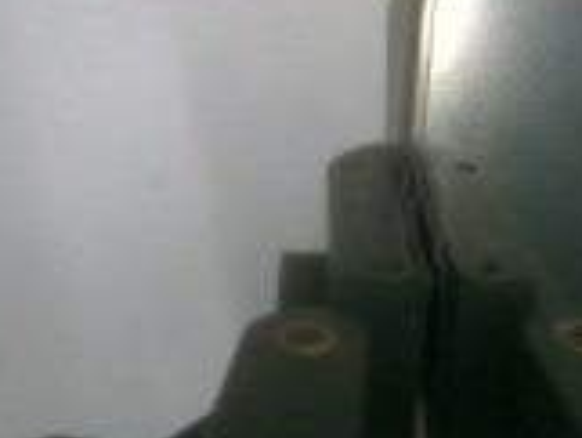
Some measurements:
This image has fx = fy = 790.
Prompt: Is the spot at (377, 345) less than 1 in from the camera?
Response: No

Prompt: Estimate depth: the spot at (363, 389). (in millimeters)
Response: Maybe 65 mm.

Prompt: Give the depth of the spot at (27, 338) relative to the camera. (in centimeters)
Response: Around 16.1 cm.

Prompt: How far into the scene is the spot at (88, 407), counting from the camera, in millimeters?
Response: About 160 mm from the camera.

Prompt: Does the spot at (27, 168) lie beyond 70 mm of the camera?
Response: Yes

